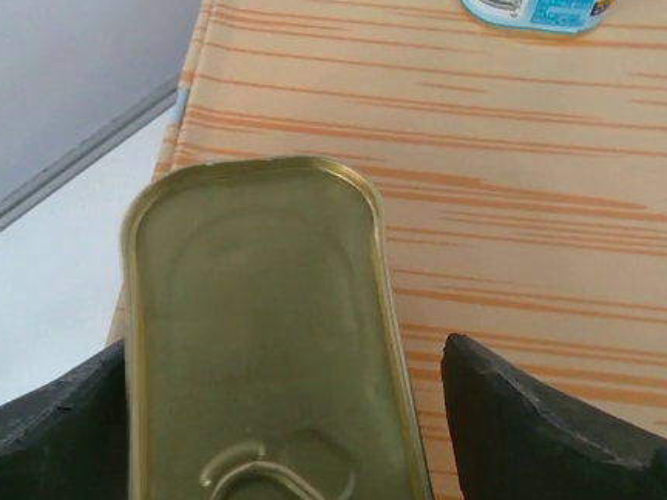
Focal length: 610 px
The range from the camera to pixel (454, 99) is 0.197 m.
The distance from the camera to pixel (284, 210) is 0.129 m.
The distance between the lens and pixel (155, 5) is 0.567 m.
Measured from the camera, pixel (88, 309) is 0.491 m away.
